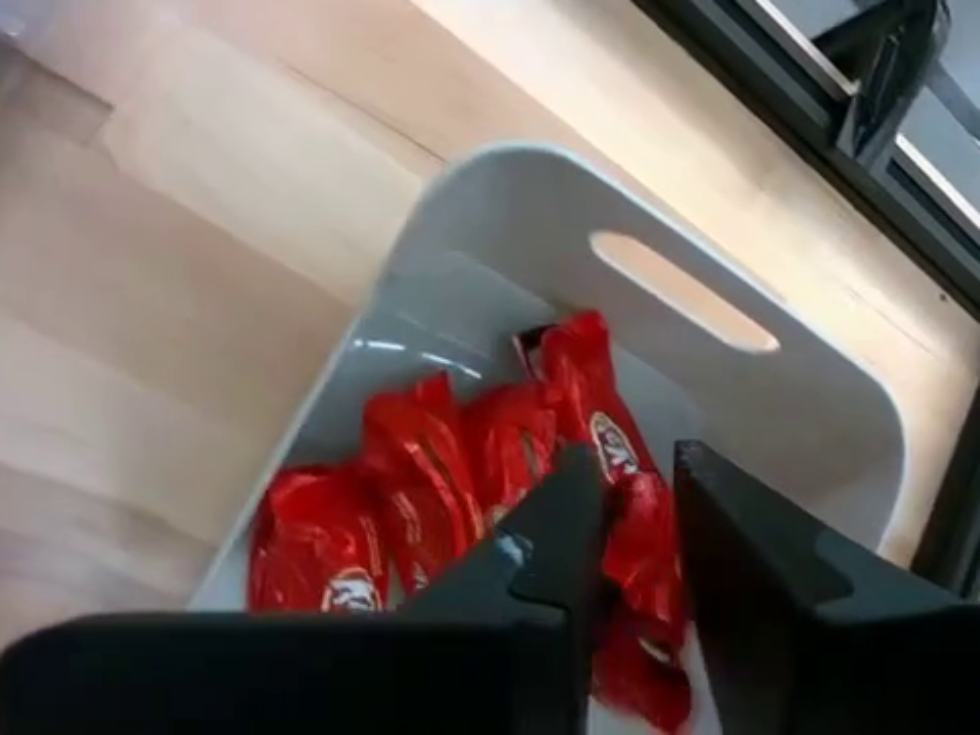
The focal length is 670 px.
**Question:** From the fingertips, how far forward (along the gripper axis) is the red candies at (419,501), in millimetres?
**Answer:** Something like 56 millimetres.

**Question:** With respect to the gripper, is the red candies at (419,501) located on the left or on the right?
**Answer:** The answer is left.

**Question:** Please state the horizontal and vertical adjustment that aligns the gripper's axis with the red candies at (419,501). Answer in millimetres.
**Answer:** Go 56 millimetres left and 41 millimetres down.

